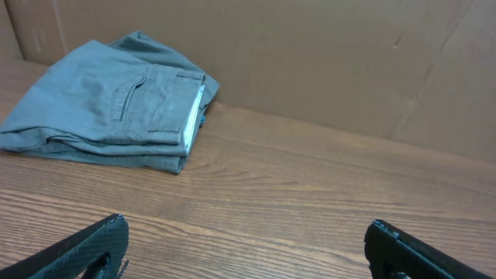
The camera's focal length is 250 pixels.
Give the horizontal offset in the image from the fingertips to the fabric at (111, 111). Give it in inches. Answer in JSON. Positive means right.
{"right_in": -8.2}
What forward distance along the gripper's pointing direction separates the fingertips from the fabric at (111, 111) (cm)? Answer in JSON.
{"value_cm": 28.7}
